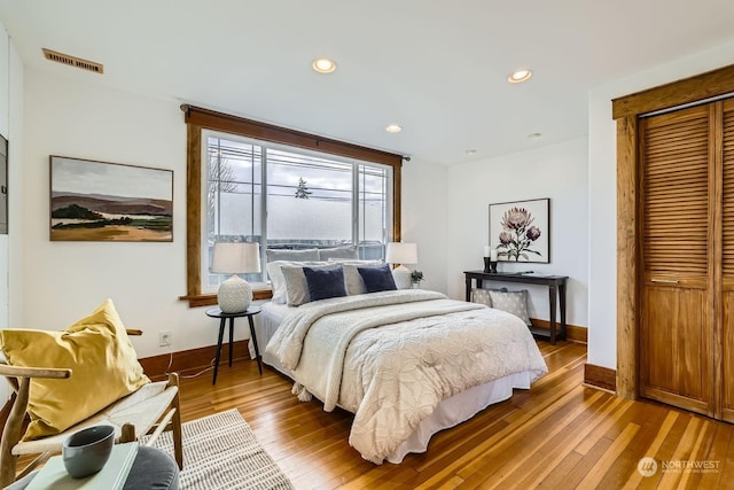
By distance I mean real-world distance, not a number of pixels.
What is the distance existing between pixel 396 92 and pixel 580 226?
280cm

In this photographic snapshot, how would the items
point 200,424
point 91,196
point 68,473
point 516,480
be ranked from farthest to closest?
point 91,196, point 200,424, point 516,480, point 68,473

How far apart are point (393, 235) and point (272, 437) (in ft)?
10.2

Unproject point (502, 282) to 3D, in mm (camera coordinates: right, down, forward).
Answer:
(1903, 530, 4789)

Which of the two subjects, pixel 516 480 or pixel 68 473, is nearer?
pixel 68 473

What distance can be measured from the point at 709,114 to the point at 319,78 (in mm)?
2692

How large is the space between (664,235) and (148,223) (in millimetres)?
4055

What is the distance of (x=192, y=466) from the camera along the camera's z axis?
1.78m

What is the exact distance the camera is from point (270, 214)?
3.77m

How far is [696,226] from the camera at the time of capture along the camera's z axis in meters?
2.33

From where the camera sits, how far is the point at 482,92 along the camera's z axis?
9.37ft

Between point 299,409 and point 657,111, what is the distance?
3.35 metres

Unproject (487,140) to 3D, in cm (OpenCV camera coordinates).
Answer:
(147, -127, 416)

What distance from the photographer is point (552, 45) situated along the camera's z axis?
7.15ft

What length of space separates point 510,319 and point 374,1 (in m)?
2.30

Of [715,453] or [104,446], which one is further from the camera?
[715,453]

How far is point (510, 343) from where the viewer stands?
8.08 feet

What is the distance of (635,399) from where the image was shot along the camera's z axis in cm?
253

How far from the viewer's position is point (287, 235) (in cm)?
390

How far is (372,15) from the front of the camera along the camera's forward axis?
75.0 inches

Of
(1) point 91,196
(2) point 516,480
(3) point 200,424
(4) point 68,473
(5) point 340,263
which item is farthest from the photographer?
(5) point 340,263

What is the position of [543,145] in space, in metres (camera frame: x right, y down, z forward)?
(2.23, -1.26, 4.33)
